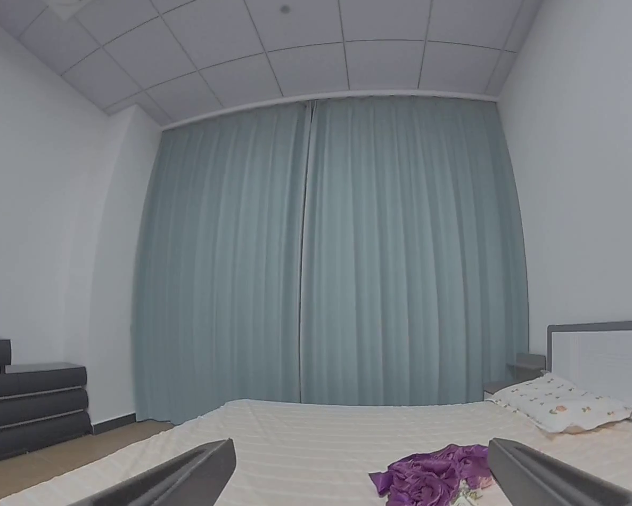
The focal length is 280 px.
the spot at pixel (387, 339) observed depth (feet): 5.9
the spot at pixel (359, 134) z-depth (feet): 7.5
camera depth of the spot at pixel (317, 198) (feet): 7.2
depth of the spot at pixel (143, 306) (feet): 7.5
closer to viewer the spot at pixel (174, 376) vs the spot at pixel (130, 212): spot at pixel (174, 376)
